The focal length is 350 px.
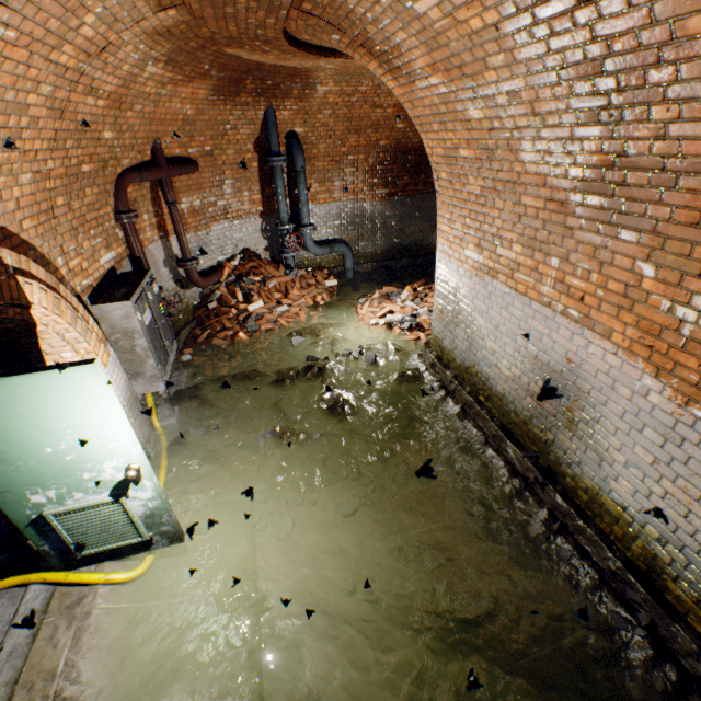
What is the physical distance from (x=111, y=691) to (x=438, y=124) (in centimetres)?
580

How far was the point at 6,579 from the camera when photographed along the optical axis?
3.15 m

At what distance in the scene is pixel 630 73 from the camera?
1.81 metres

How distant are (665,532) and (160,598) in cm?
422

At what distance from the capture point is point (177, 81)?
15.8 ft

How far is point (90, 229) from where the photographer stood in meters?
4.36

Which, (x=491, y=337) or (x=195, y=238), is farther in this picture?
(x=195, y=238)

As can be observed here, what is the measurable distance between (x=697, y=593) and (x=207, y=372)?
6.40 m

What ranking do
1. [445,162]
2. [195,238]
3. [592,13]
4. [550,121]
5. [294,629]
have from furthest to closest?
[195,238]
[445,162]
[294,629]
[550,121]
[592,13]

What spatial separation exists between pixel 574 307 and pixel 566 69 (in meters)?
1.68

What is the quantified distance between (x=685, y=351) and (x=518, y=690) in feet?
9.07

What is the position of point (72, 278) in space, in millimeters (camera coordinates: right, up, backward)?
(-3090, 798, -3900)

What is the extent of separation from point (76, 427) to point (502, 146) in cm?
411

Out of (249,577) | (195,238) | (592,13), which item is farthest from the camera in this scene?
(195,238)

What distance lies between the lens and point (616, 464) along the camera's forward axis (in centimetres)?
287

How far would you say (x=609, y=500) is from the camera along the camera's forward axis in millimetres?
2996

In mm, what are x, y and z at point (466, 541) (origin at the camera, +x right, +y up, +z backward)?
(1198, -1981, -3633)

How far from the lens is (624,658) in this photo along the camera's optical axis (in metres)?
2.64

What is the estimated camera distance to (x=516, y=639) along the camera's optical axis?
9.62 feet

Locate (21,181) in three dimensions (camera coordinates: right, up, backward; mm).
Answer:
(-2775, 1427, -2955)

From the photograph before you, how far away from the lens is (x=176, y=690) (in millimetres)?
2723

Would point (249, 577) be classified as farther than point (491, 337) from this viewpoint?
No

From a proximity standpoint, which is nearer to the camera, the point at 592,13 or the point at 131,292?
the point at 592,13
